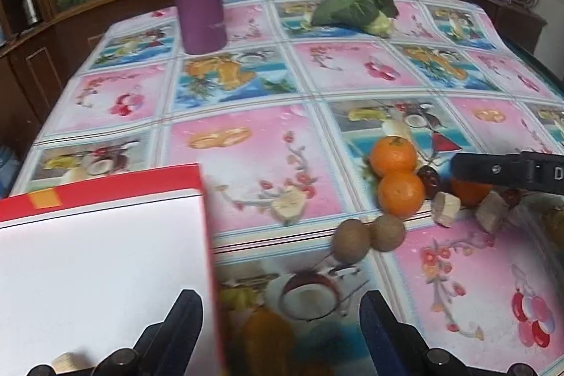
1. If the gripper were directly over the purple flask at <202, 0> but should be over the brown round fruit at <353, 238>, which way should it shift to correct the error, right or left? Answer in JSON.
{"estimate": "right"}
2. If you crop this photo from the bottom edge upward, is the brown round fruit at <353, 238> the last of the two to be cut away, compared with the purple flask? Answer in JSON.
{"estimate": "no"}
3. Which vertical edge of the frame is not the closest one to the red-rimmed white tray at <37, 277>, right or left? Answer in JSON.
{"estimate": "right"}
4. To wedge a folded napkin into the gap between the purple flask and the brown round fruit at <353, 238>, which side of the brown round fruit at <353, 238> should it go against, from the camera's view: left or right? Answer in JSON.
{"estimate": "left"}
5. If a spotlight crossed the photo starting at the right edge, would it light the red-rimmed white tray at <37, 277> before or after lighting the centre? Answer in JSON.
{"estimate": "after"}
